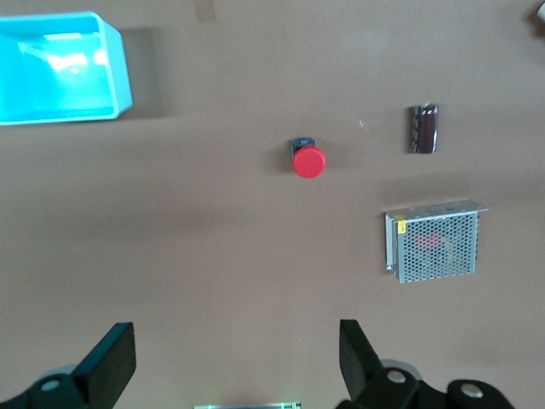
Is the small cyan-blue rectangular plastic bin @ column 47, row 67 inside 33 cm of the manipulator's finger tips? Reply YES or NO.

NO

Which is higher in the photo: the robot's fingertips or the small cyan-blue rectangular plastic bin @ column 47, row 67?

the small cyan-blue rectangular plastic bin @ column 47, row 67

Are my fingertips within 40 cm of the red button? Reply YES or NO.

YES

